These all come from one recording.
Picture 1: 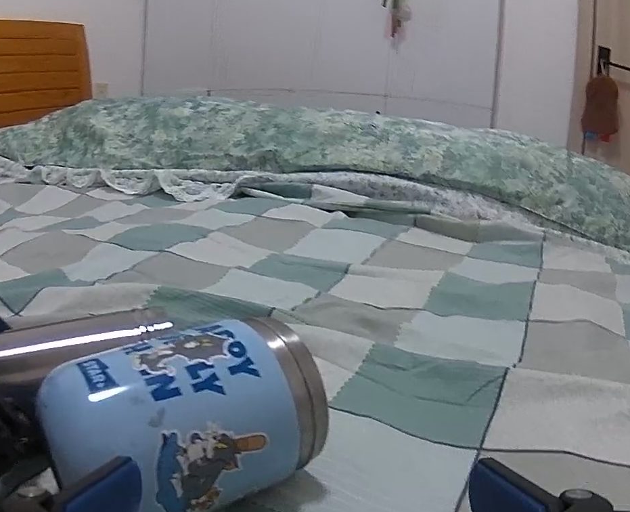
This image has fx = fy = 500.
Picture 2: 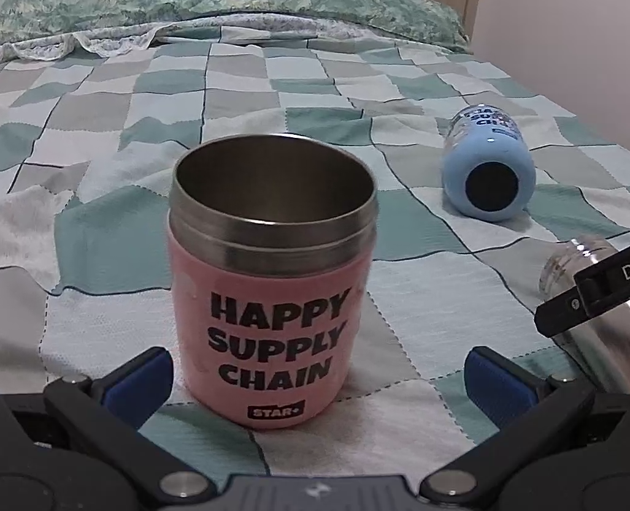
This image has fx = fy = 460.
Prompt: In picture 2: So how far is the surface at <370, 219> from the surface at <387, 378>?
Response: They're about 0.4 feet apart.

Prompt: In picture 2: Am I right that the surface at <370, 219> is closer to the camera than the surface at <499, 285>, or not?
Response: yes

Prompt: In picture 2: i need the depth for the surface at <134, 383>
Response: Maybe 0.4 feet.

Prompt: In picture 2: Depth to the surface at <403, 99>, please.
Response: Roughly 2.1 feet from the viewpoint.

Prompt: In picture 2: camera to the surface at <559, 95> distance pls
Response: 5.8 feet or so.

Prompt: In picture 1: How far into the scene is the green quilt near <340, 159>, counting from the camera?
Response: Approximately 2.9 feet.

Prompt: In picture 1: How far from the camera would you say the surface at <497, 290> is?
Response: It's about 1.6 feet away.

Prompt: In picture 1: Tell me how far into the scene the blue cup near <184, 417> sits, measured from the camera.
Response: 0.6 feet or so.

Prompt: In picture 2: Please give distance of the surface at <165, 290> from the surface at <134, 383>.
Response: Somewhere around 0.5 feet.

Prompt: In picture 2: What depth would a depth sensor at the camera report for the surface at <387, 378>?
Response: It's 0.8 feet away.

